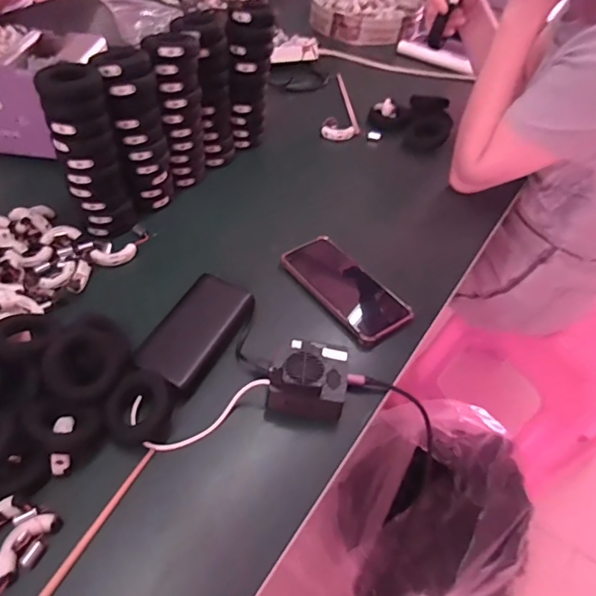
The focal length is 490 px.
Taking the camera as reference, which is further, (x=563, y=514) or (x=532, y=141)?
(x=563, y=514)

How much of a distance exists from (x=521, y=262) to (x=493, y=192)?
0.445 ft

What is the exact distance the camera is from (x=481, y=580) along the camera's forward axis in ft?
3.065

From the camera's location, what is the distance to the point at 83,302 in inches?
21.55

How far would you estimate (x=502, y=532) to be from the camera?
972 mm

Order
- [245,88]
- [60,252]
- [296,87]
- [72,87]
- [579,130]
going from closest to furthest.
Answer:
[72,87], [60,252], [579,130], [245,88], [296,87]

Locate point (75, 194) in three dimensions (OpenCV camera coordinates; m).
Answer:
(-0.285, -0.131, 0.591)

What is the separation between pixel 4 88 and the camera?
65.9cm

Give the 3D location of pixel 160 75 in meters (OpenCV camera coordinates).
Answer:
(-0.177, -0.277, 0.603)

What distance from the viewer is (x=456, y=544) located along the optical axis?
3.240 feet

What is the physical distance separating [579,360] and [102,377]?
0.867m

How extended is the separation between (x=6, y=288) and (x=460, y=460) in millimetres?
896

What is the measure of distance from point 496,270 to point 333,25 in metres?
0.677

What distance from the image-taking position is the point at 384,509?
1.012 m

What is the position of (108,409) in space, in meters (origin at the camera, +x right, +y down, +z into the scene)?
(-0.188, 0.110, 0.452)

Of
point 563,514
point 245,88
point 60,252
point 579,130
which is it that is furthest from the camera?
point 563,514

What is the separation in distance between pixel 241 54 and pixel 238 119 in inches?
3.81

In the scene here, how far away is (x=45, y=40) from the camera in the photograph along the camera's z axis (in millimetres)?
734

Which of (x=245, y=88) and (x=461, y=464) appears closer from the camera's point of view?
(x=245, y=88)

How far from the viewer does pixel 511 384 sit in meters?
1.470

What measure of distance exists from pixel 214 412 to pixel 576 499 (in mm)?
1202

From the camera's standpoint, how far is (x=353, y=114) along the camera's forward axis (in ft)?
3.068

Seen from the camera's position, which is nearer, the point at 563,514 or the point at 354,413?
the point at 354,413
